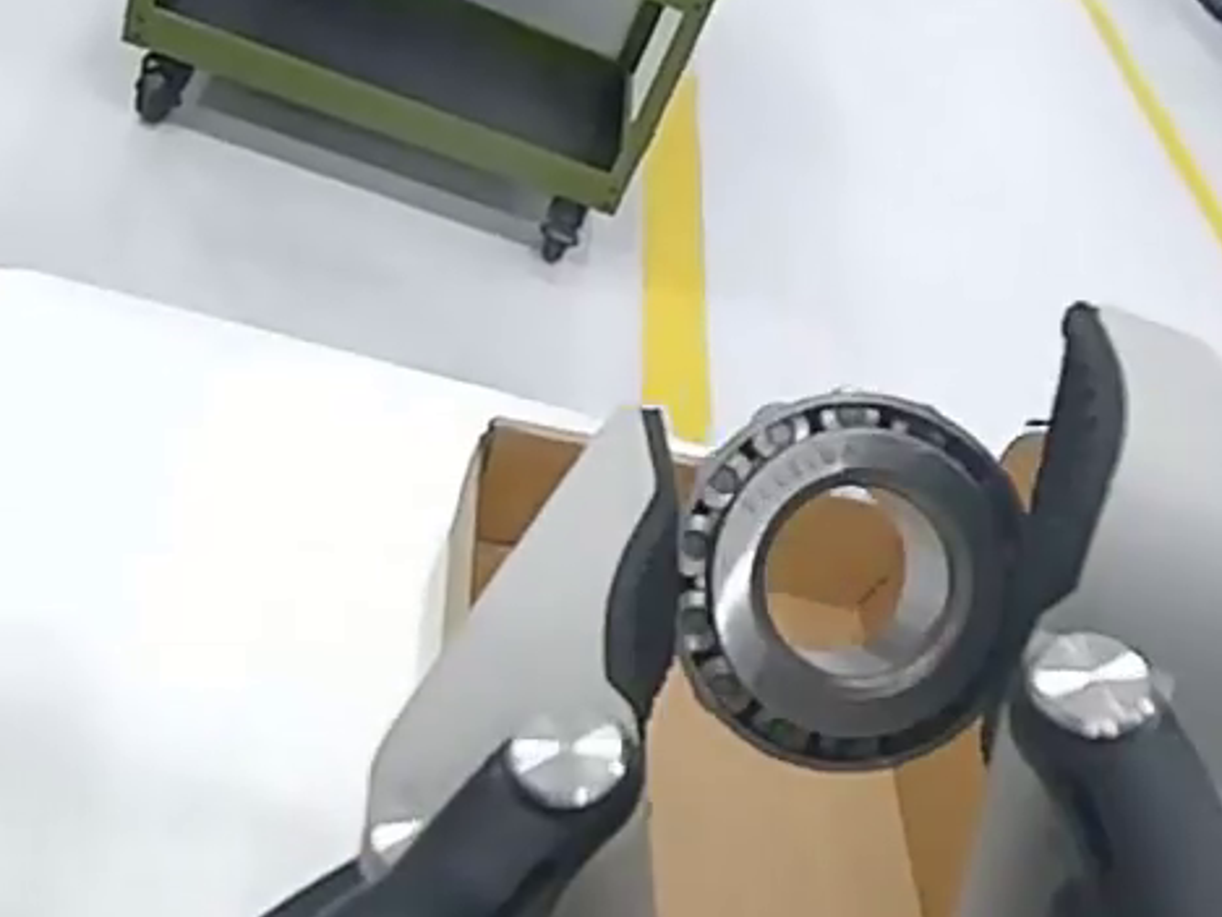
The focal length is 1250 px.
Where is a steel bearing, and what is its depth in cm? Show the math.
Position in the image: (883, 701)
Edges: (832, 764), (863, 394)
Span in the image = √((863 - 832)² + (764 - 394)²) = 371 px
Real span ≈ 3.6 cm
Distance = focal length · real span / span in the image = 1250 · 3.6 / 371 = 12.1 cm
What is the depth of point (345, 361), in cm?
59.1
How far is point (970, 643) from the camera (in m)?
0.12
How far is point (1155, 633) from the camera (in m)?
0.10
